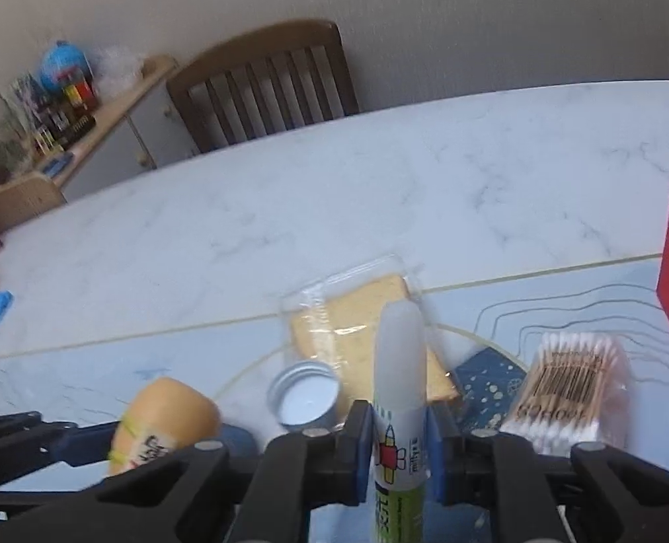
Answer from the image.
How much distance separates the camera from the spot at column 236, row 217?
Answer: Approx. 19.0 inches
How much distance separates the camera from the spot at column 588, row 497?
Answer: Approx. 2.7 inches
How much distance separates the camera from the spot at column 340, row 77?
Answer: Approx. 42.0 inches
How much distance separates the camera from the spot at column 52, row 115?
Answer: Approx. 39.3 inches
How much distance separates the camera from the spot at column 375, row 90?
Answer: Approx. 46.6 inches
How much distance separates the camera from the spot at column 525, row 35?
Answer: Approx. 40.7 inches
